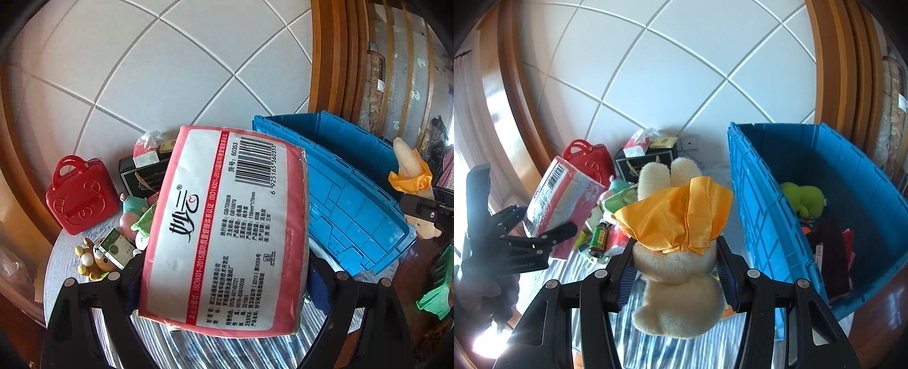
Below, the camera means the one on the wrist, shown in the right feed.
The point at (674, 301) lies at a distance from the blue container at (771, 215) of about 21.8 cm.
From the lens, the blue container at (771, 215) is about 23.9 cm away.
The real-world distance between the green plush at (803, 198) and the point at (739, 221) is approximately 25.0 cm.
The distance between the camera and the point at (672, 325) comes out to 7.2 cm.
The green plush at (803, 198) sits 49.9 cm from the camera.
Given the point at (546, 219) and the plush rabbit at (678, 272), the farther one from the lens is the point at (546, 219).
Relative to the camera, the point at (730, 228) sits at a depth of 57.4 cm.
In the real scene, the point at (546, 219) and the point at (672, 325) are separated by 17.8 cm, point to point.
